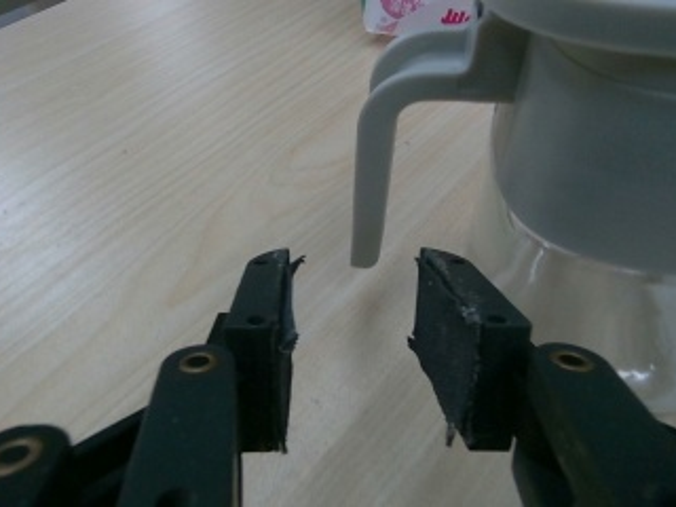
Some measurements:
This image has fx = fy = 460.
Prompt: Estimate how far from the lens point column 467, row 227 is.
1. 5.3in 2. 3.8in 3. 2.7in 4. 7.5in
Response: 4

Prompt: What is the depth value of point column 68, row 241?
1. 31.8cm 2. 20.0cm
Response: 2

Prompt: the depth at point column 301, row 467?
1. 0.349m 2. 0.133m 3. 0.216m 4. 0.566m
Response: 2

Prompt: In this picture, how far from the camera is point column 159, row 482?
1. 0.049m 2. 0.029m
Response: 1

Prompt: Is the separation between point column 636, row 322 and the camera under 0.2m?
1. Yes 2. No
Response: 1

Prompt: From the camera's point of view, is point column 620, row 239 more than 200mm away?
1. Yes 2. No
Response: 2

